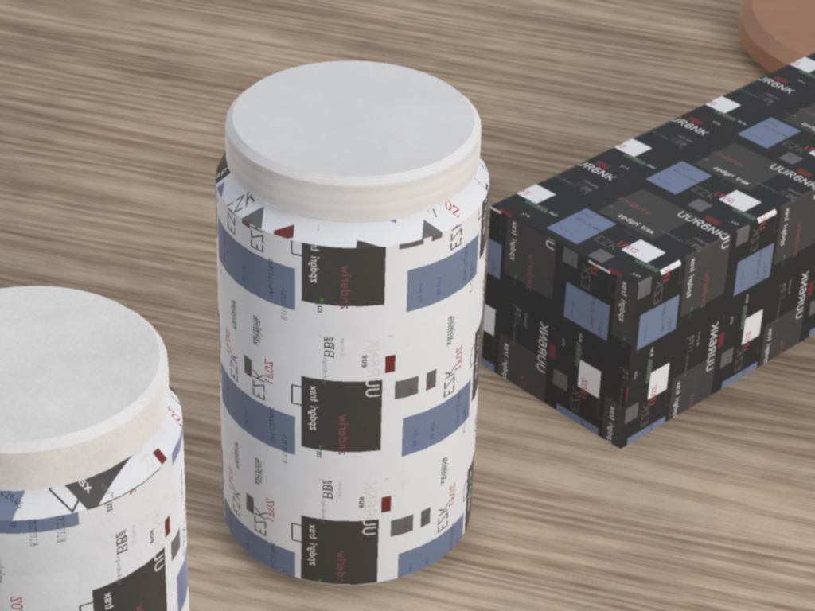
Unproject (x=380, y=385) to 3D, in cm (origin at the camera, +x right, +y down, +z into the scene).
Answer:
(-0.8, 2.3, 63.9)

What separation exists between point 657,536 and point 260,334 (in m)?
0.159

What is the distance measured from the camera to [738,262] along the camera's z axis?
75.2cm

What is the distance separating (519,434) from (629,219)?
8.3 centimetres

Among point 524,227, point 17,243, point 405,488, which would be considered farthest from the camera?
point 17,243

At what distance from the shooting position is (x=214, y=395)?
771mm

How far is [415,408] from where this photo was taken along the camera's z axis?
649mm

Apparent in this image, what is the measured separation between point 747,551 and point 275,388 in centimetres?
17.0

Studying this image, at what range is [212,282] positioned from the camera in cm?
83.2

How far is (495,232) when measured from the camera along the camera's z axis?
757mm

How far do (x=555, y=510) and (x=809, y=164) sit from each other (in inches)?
6.41

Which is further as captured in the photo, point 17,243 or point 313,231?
point 17,243

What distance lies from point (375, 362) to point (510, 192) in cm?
27.3

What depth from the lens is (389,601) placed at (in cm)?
68.2

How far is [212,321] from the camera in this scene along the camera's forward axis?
81.0cm

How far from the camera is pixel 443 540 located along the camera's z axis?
68.8 cm

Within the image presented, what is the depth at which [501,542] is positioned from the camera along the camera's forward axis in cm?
70.7

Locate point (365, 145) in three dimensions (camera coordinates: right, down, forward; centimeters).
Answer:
(-1.2, -4.5, 62.0)

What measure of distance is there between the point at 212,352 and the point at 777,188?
210 mm

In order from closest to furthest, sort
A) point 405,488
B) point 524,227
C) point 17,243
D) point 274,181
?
point 274,181
point 405,488
point 524,227
point 17,243

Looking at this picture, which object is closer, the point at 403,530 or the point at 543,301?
the point at 403,530

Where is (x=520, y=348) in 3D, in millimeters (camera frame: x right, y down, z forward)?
(40, 15, 770)
